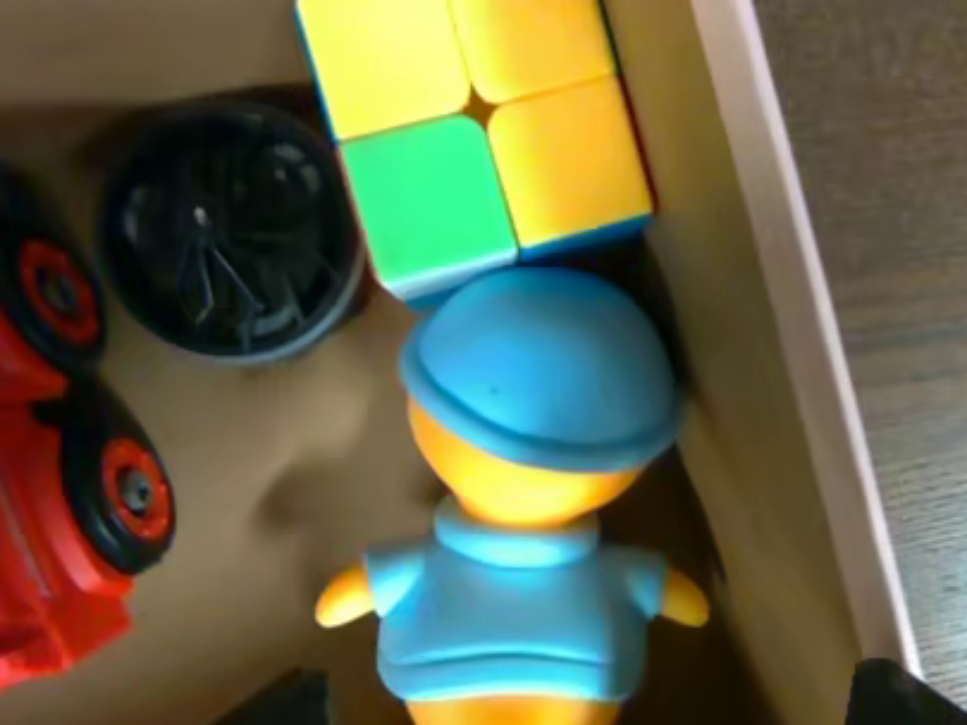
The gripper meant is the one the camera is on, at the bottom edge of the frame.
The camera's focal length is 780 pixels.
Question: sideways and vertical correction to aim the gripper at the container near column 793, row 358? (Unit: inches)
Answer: 1.0 in right, 1.5 in up.

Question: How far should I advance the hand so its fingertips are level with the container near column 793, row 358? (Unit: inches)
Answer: ~0.9 in.

